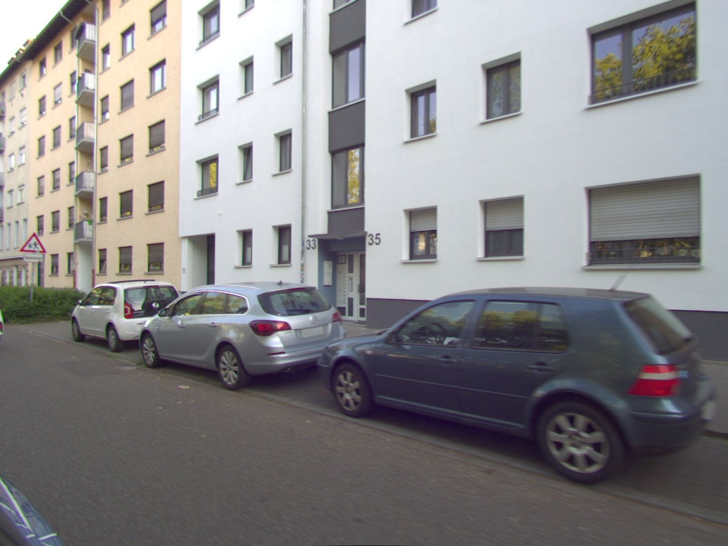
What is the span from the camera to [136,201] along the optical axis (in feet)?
72.6

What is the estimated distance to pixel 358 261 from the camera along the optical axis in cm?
1341

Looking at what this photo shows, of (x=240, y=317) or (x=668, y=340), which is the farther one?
(x=240, y=317)

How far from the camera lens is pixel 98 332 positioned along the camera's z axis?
10.4 m

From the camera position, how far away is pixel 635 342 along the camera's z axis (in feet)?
10.8

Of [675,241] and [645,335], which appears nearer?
[645,335]

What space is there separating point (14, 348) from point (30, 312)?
6.60m

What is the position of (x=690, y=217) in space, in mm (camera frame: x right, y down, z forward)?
(5606, -921, 7693)

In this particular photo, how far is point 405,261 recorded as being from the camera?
11219 millimetres

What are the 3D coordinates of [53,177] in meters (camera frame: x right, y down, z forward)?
(-20.75, -6.22, 30.63)

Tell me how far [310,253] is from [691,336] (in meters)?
10.9

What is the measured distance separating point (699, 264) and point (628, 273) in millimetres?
1051

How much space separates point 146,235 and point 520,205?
58.7 feet

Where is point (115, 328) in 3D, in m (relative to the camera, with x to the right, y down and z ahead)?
(-5.29, 1.15, 9.74)

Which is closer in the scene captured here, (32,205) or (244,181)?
(244,181)

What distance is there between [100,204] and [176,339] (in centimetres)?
2187

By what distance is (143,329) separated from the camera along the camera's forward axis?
832 cm

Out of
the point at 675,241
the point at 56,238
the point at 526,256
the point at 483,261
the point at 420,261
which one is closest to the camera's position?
the point at 675,241

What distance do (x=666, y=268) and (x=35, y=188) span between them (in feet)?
126

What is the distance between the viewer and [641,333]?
3.31m

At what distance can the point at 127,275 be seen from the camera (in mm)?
22528

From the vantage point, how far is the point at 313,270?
1354 cm

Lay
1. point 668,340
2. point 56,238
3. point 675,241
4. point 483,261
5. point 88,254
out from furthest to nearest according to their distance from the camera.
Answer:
point 56,238
point 88,254
point 483,261
point 675,241
point 668,340
